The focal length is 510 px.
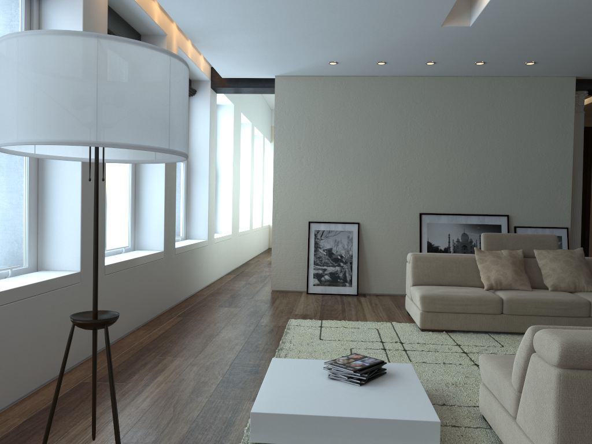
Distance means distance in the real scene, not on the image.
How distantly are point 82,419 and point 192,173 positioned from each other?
16.6 ft

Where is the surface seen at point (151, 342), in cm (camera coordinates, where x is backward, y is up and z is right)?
(-436, -103, -123)

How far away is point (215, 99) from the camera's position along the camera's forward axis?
7.80 metres

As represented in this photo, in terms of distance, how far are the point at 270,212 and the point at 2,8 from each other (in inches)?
450

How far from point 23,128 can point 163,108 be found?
45 cm

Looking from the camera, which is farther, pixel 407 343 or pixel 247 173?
pixel 247 173

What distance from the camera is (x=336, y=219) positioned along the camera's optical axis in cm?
709

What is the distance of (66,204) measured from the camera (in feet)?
12.2

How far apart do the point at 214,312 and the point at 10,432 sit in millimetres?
3099

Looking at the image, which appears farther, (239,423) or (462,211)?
(462,211)

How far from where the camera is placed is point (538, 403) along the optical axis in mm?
2060

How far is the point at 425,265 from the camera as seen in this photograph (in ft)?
17.8

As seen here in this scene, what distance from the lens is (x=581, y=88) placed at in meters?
7.09

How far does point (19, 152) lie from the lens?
2064 millimetres

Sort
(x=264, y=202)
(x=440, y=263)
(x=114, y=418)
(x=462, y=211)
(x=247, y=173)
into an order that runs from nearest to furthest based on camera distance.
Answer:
(x=114, y=418)
(x=440, y=263)
(x=462, y=211)
(x=247, y=173)
(x=264, y=202)

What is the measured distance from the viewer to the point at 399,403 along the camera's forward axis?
2616 millimetres

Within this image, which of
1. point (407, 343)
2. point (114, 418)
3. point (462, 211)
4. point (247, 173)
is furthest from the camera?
point (247, 173)

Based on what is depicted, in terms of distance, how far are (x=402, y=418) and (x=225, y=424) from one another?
0.96 m

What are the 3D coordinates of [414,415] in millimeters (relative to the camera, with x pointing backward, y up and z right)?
(-2458, -930, 567)

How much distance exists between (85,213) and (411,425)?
8.87ft

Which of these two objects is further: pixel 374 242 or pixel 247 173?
pixel 247 173

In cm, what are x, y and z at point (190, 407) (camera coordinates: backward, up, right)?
(-298, -108, -61)

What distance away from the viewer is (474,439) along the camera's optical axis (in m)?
2.60
